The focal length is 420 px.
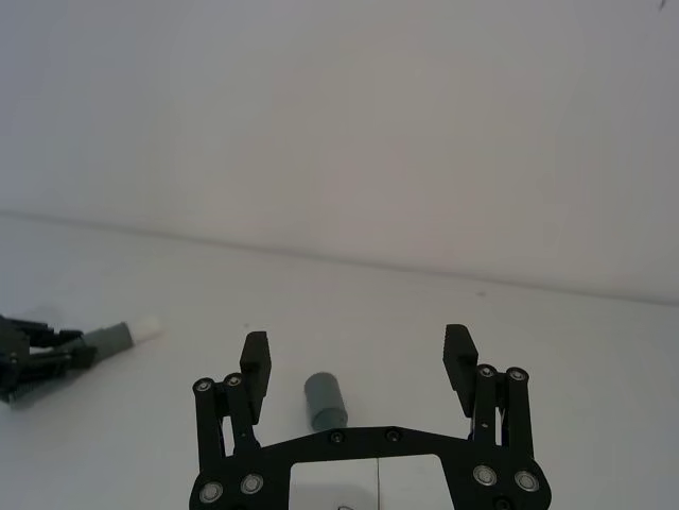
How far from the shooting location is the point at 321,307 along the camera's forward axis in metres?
0.485

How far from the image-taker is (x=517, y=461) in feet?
0.351

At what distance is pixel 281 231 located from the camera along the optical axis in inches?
22.78

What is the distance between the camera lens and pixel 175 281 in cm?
51.8

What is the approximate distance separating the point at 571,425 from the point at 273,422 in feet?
0.856

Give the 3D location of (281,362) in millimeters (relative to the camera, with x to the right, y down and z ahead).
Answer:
(-58, 104, 403)

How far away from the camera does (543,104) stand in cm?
44.9

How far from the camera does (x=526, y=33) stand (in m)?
0.418

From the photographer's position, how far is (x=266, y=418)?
1.141 ft

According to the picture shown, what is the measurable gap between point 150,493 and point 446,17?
0.488 metres

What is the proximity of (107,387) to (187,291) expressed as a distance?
0.156 meters

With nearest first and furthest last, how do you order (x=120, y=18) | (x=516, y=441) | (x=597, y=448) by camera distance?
(x=516, y=441), (x=597, y=448), (x=120, y=18)

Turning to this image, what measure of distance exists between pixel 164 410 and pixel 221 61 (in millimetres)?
374

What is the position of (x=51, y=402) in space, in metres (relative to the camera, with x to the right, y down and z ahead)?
(-0.245, 0.124, 0.348)

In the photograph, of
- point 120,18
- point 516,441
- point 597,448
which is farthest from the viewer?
point 120,18

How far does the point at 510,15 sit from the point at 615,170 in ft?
0.701

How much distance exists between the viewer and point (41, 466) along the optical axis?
29.9 cm

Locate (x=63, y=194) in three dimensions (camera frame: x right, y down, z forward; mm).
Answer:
(-402, -87, 597)

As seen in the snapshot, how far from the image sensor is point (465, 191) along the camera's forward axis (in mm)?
510

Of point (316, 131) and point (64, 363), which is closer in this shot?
point (64, 363)

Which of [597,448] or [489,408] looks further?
[597,448]

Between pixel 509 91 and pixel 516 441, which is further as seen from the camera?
pixel 509 91

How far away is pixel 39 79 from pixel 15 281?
251 millimetres
